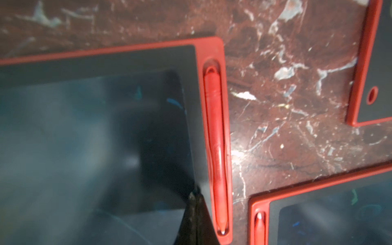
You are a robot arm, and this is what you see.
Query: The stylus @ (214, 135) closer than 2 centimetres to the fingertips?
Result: no
